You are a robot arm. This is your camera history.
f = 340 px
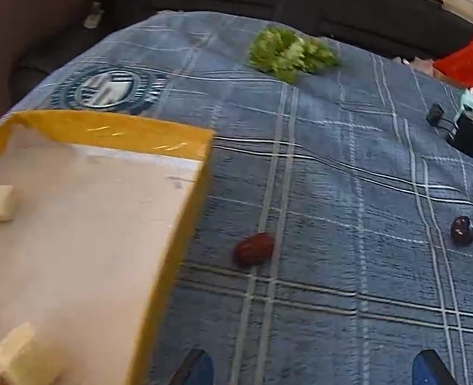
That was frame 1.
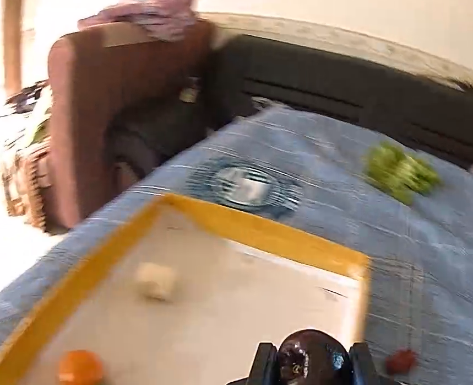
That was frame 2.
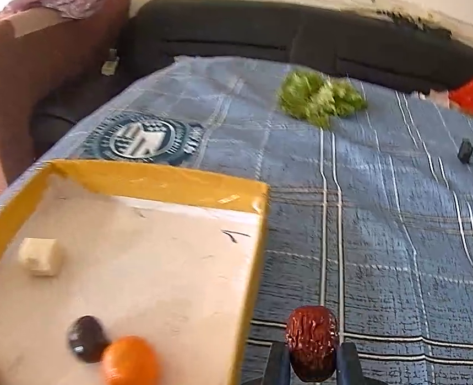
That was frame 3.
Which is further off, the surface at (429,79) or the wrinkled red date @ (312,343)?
surface at (429,79)
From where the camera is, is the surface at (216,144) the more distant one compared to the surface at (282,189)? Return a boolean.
True
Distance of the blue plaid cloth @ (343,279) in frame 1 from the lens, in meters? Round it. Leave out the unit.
0.23
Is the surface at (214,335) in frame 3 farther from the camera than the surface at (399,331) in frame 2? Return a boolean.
False
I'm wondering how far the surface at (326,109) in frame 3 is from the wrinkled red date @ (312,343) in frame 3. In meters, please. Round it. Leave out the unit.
0.45
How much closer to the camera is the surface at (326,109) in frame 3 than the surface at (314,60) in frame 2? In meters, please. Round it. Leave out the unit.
1.00
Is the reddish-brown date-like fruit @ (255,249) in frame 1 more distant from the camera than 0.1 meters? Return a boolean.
True
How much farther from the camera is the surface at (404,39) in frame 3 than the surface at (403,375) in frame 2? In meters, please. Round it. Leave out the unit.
1.06
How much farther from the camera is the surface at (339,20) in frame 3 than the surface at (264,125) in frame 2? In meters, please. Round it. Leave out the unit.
0.67
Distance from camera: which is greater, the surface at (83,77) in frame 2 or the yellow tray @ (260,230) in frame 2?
surface at (83,77) in frame 2
